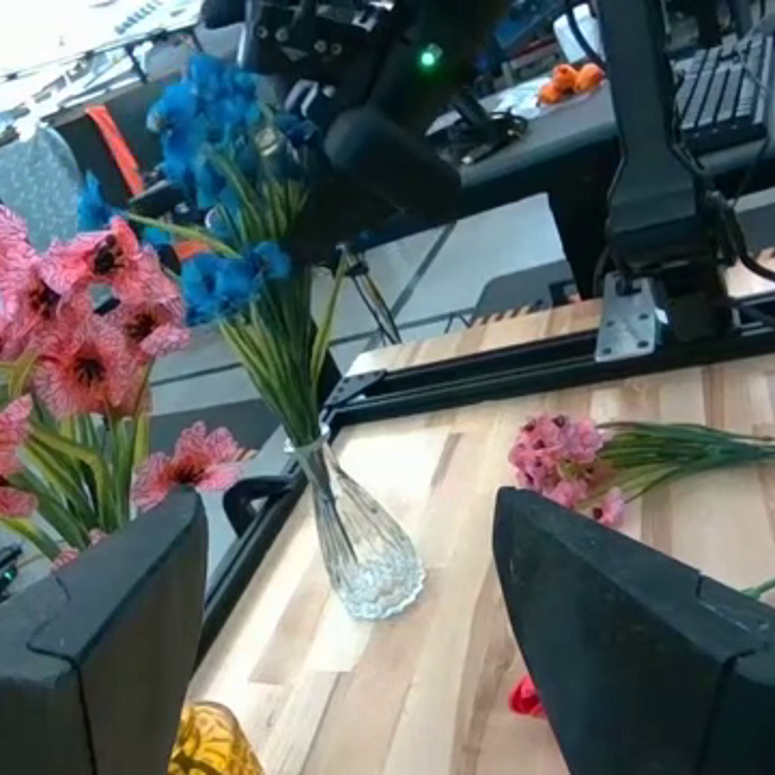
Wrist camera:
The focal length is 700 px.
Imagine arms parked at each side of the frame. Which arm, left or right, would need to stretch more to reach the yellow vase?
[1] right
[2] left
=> 1
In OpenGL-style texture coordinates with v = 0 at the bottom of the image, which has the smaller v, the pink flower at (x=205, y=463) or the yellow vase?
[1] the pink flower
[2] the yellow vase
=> 2
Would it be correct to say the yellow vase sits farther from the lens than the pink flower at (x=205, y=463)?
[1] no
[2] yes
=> 2
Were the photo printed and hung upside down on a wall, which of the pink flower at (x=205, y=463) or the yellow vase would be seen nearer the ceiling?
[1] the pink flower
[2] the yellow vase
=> 2
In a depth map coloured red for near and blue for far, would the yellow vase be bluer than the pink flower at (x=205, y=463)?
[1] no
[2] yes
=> 2
